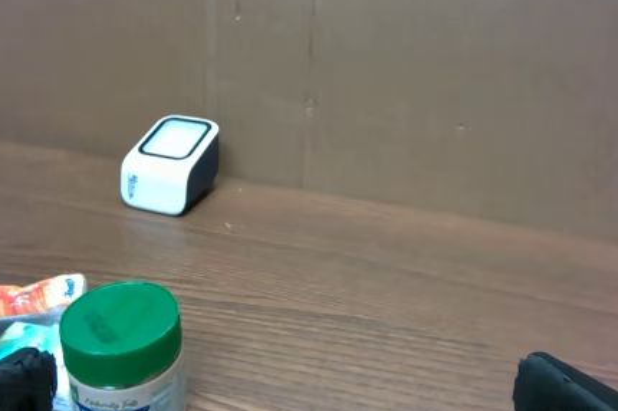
I need to move sideways to line up with the jar at (121, 321), and the move is 10cm to the left.
The approach depth from the fingertips to the jar at (121, 321) is about 14cm.
